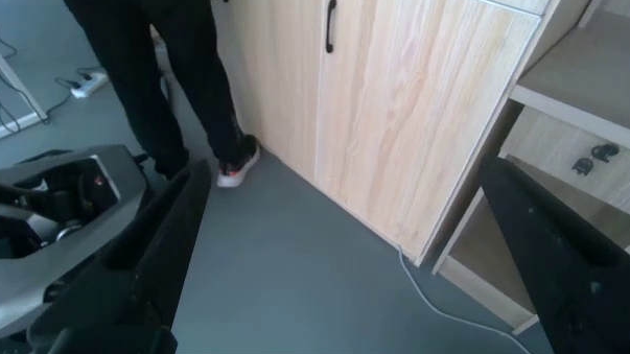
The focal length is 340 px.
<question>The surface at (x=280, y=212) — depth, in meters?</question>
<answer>1.177</answer>
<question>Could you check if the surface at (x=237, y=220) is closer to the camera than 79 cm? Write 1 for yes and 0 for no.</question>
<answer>0</answer>
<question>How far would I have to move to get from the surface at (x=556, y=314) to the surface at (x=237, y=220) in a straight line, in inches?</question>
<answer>44.0</answer>
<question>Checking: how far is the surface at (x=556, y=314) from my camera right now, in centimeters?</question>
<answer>8.7</answer>
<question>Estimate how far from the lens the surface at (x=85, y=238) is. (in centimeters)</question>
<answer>86.5</answer>
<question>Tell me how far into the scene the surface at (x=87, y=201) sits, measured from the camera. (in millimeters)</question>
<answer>930</answer>
